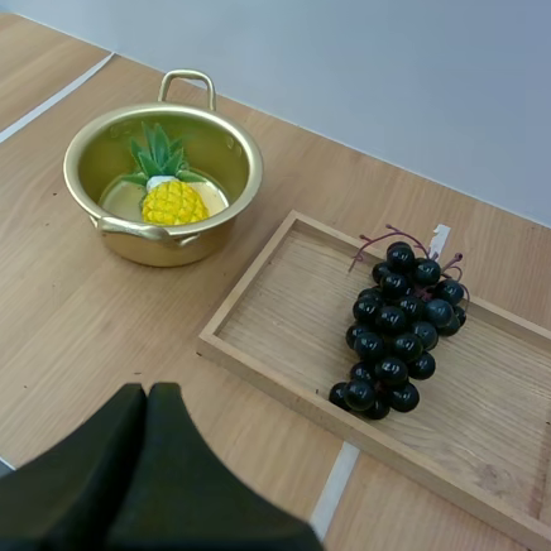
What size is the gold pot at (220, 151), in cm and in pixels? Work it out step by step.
True size ≈ 15.9 cm
Edges: (122, 109), (218, 248)
Size in the image = √((218 - 122)² + (248 - 109)²) = 169 px
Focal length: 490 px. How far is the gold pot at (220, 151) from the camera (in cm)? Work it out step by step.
Depth = focal length · true size / size in the image = 490 · 15.9 / 169 = 46.1 cm
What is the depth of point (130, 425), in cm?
9.5
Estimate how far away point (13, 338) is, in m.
0.38
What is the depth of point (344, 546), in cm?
30.7
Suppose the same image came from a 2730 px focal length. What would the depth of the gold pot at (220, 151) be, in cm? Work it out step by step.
Depth = focal length · true size / size in the image = 2730 · 15.9 / 169 = 256.8 cm
